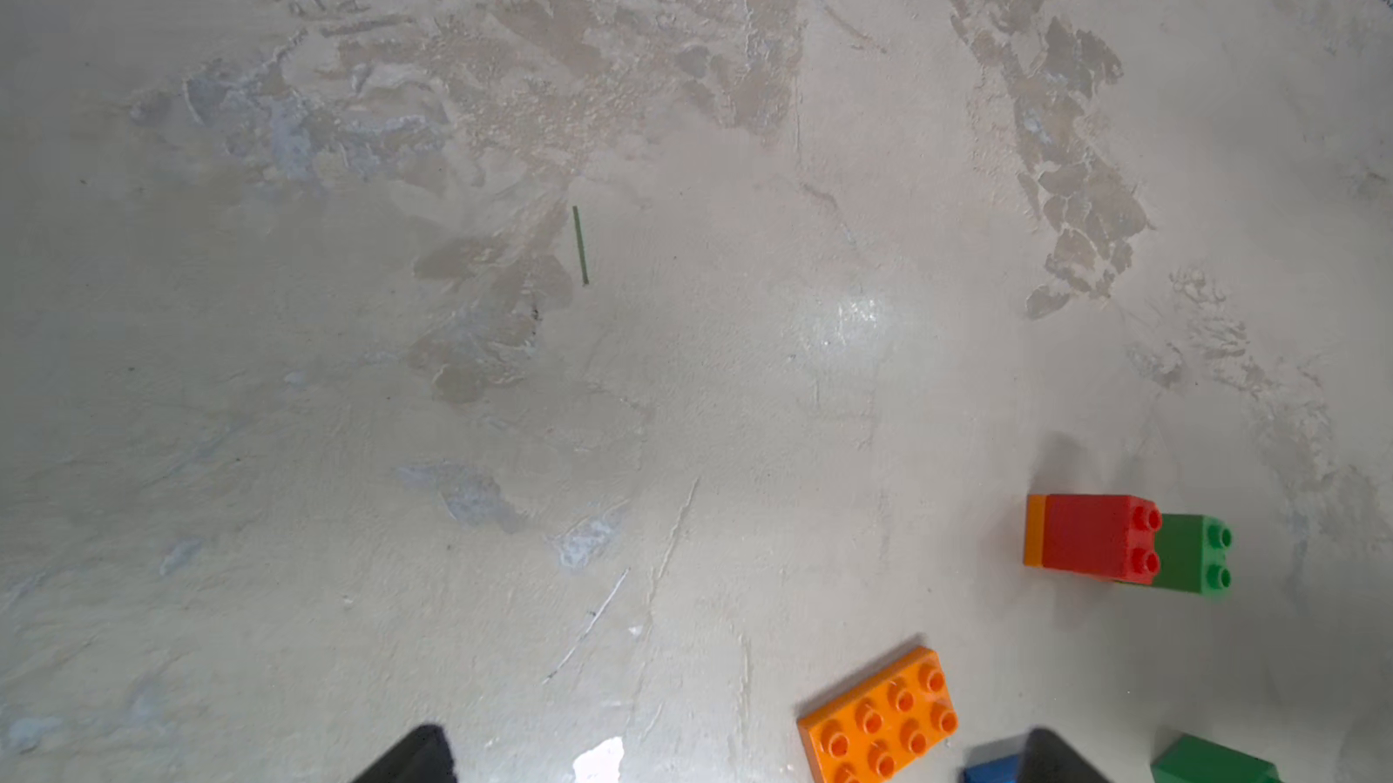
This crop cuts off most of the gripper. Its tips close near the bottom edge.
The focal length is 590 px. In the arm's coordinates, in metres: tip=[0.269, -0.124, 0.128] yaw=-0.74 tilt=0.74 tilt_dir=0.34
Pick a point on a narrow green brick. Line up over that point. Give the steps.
Narrow green brick: at (1193, 540)
Where the gripper would land: (608, 644)
Error right in the image ~ 0.231 m
Error up in the image ~ 0.030 m
Image right, in the arm's axes = (cos(yaw), sin(yaw)) = (cos(-0.74), sin(-0.74)) = (0.738, -0.674)
Image up, in the arm's axes = (-sin(yaw), cos(yaw)) = (0.674, 0.738)
Move = error right * image right + error up * image up = 0.231 * (0.738, -0.674) + 0.030 * (0.674, 0.738) = (0.191, -0.134) m
Target = tip + move = (0.269, -0.124) + (0.191, -0.134) = (0.460, -0.258) m
Length of the move = sqrt(0.191**2 + (-0.134)**2) = 0.233 m
Lined up before moving (within 0.02 m)? 0.233 >= 0.02, so no
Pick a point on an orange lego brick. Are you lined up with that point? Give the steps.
Orange lego brick: at (885, 721)
Where the gripper would land: (608, 644)
Error right in the image ~ 0.102 m
Error up in the image ~ -0.032 m
Image right, in the arm's axes = (cos(yaw), sin(yaw)) = (cos(-0.74), sin(-0.74)) = (0.738, -0.674)
Image up, in the arm's axes = (-sin(yaw), cos(yaw)) = (0.674, 0.738)
Move = error right * image right + error up * image up = 0.102 * (0.738, -0.674) + (-0.032) * (0.674, 0.738) = (0.054, -0.092) m
Target = tip + move = (0.269, -0.124) + (0.054, -0.092) = (0.323, -0.216) m
Length of the move = sqrt(0.054**2 + (-0.092)**2) = 0.107 m
Lined up (within 0.02 m)? 0.107 >= 0.02, so no
